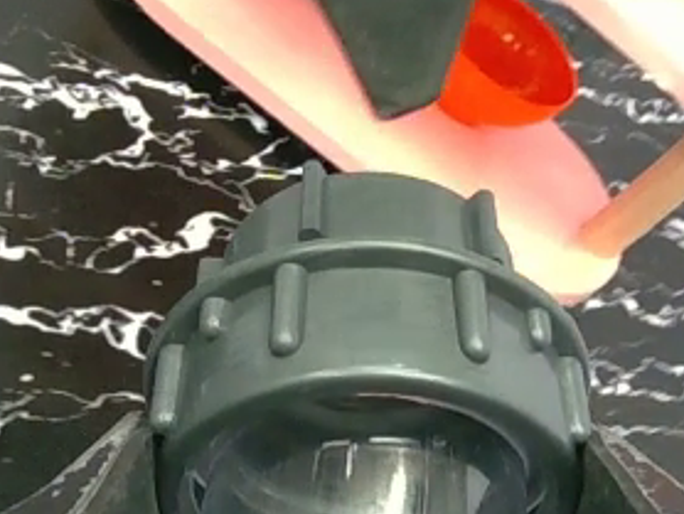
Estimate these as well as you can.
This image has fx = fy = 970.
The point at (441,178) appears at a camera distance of 23 in.
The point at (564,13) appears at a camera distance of 35 in.
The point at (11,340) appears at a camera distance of 16 in.
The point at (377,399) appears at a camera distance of 5 in.
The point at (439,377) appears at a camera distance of 5 in.
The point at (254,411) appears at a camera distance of 5 in.
